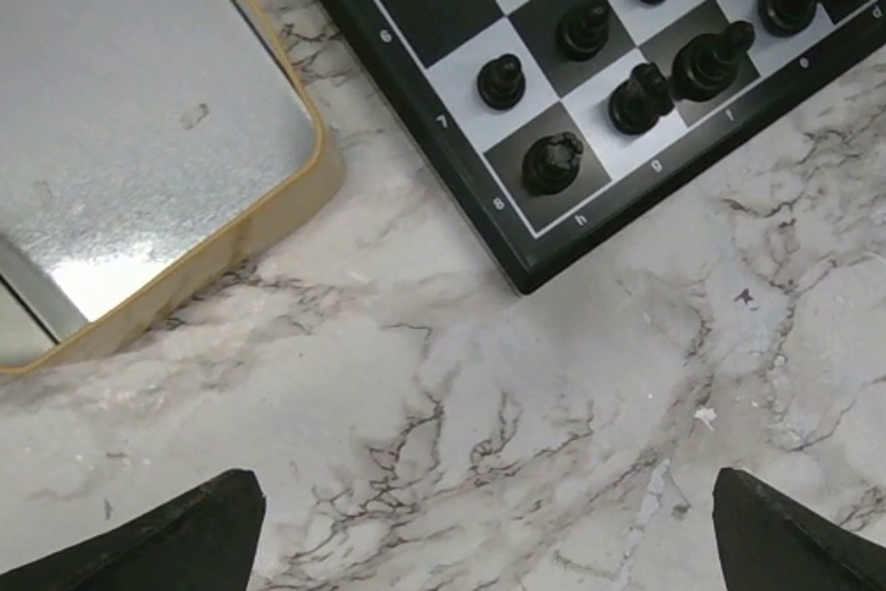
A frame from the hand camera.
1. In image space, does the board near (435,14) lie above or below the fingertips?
The board near (435,14) appears above the fingertips in the frame.
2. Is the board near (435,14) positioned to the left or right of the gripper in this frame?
Left, that's it.
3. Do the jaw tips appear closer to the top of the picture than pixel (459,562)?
Yes.
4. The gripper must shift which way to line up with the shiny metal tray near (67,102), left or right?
Left!
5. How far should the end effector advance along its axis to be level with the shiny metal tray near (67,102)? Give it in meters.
0.149 meters ahead.
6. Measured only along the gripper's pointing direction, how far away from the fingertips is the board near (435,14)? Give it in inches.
6.6 inches.
